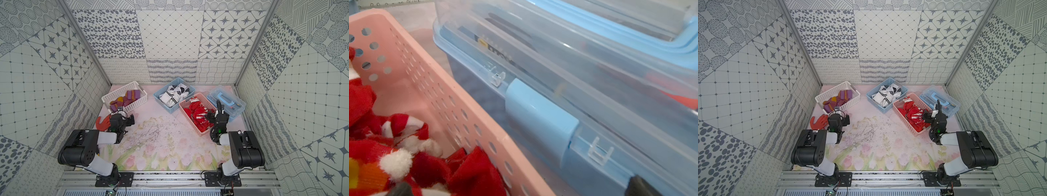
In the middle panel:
My fingers vs the pink basket @ (x=441, y=85): how far apart, left to right?
The left-right offset of the pink basket @ (x=441, y=85) with respect to the end effector is 5.0 cm left.
Is the blue handle @ (x=620, y=29) sitting left or right of the fingertips?
To grasp the blue handle @ (x=620, y=29), the jaws have to slide right.
I need the approach-axis distance from the fingertips to the blue handle @ (x=620, y=29).
The approach-axis offset between the TCP and the blue handle @ (x=620, y=29) is 5.5 cm.
How far do you have to raise or lower the gripper, in its own frame, to point straight at the blue handle @ (x=620, y=29)?
In the eye-in-hand camera, the up/down gap between the gripper's aim and the blue handle @ (x=620, y=29) is 5.0 cm up.
How far does the hand need to go straight ahead to be even with the pink basket @ (x=441, y=85)?
The forward offset of the pink basket @ (x=441, y=85) from the gripper's fingertips along the approach axis is 6.3 cm.
Tell me whether the hand should shift up or down, as the wrist camera sees it, to point at the pink basket @ (x=441, y=85).
For the fingers to point right at the pink basket @ (x=441, y=85), the wrist-cam view says move up.
